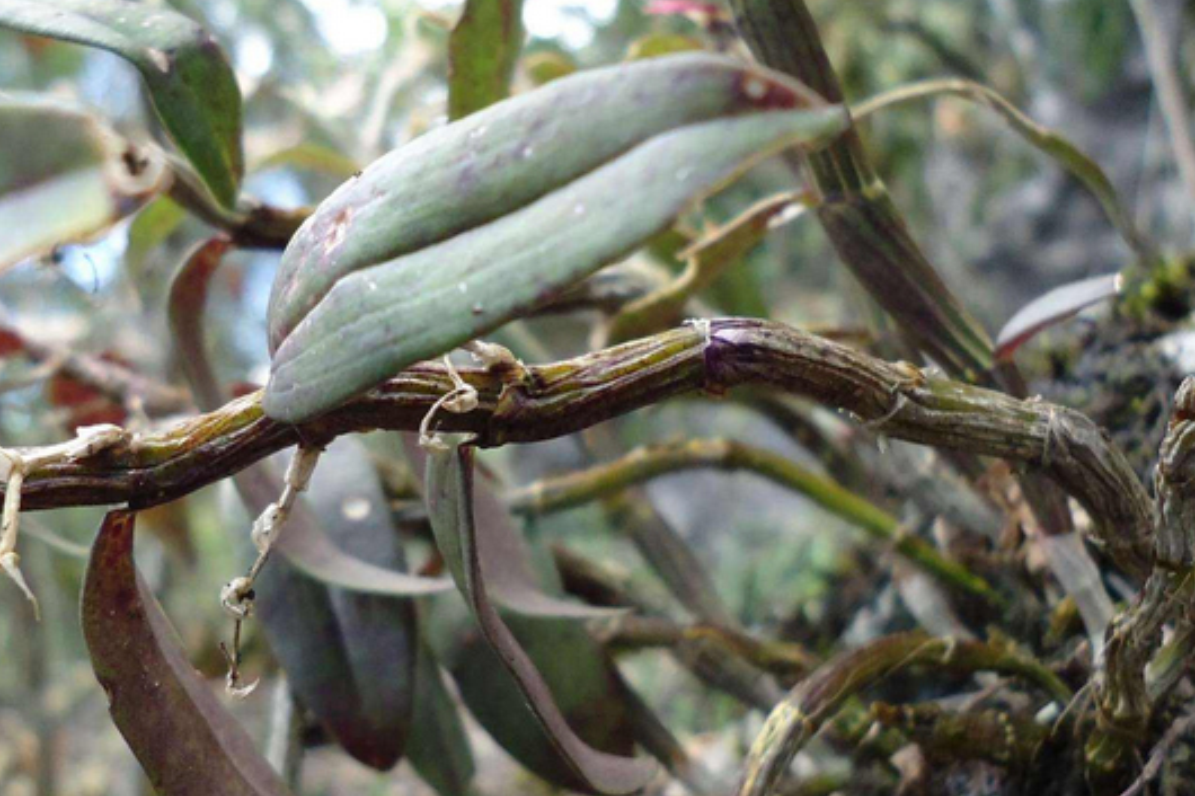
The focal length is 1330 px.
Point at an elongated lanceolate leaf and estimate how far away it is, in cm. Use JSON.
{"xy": [512, 260], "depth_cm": 13.6}
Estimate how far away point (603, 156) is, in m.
0.14
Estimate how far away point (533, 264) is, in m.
0.13
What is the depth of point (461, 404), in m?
0.16
